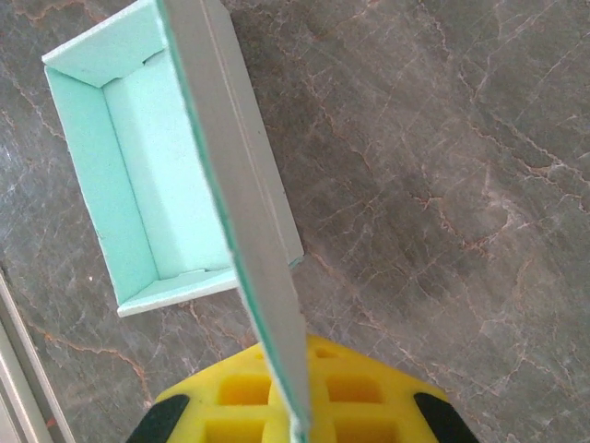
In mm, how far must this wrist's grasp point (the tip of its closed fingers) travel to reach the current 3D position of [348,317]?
118

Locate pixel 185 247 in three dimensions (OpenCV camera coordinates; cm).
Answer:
(-7.1, 1.8, 22.5)

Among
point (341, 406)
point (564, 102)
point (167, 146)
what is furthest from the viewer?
point (167, 146)

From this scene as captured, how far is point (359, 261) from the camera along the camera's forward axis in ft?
0.662

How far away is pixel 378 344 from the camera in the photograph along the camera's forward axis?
0.662ft

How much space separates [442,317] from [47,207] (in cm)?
27.7

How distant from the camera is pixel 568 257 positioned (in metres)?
0.174

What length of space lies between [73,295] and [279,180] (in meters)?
0.180

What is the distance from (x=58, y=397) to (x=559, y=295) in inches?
13.29

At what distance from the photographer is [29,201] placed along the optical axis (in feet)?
0.872

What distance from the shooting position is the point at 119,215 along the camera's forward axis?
219 millimetres

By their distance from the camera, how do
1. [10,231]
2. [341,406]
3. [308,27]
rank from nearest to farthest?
1. [341,406]
2. [308,27]
3. [10,231]

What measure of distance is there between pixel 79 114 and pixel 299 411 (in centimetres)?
22.2

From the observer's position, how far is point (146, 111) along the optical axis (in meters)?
0.226

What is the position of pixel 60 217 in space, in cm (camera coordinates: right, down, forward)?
(-17.3, -0.1, 25.9)

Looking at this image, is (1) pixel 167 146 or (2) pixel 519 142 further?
(1) pixel 167 146

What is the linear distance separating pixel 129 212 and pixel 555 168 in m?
0.238

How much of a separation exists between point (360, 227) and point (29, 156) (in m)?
0.247

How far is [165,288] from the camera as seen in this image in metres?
0.204

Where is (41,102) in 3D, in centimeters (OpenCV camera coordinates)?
(-18.5, -8.3, 25.7)

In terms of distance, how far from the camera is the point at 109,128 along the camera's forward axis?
229 millimetres

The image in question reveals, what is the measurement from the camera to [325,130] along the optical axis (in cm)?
20.2

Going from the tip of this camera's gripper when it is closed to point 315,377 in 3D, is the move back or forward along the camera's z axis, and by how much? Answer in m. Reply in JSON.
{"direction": "back", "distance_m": 0.024}

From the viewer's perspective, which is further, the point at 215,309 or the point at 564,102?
the point at 215,309

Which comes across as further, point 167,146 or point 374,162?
point 167,146

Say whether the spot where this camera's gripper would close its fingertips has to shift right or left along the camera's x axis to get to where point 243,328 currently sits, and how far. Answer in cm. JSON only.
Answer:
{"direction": "left", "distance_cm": 3.4}

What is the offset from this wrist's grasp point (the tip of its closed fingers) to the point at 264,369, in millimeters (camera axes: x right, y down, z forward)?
(-7, -5, -21)
